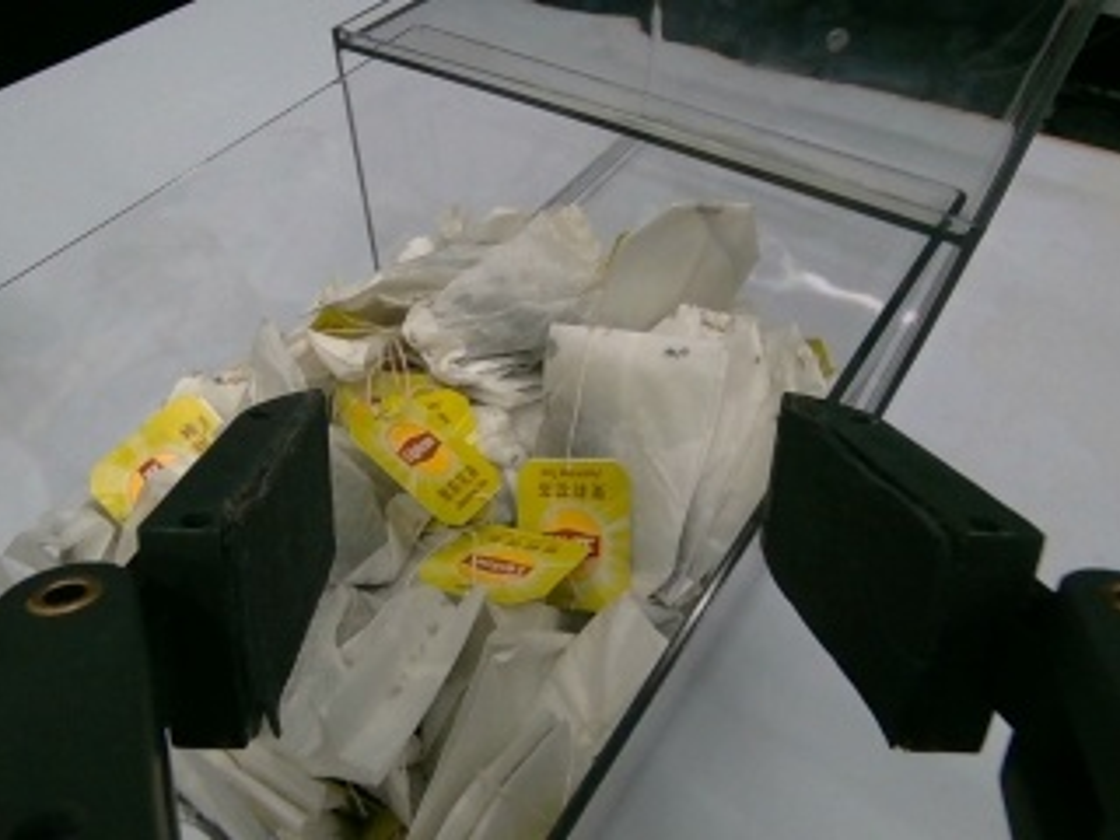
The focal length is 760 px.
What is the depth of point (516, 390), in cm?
18.7
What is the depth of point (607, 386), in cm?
16.5
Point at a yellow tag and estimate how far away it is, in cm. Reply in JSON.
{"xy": [575, 498], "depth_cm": 16.8}
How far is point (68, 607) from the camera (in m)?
0.064
